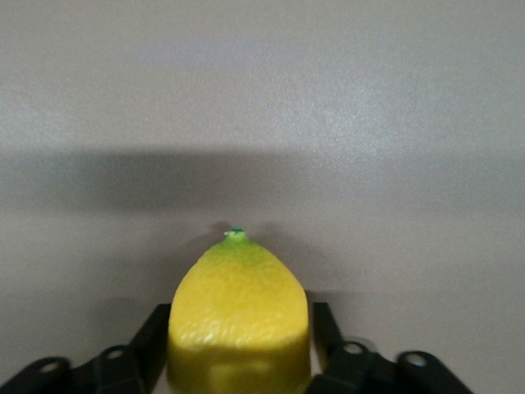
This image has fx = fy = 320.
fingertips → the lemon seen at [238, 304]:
57 mm.
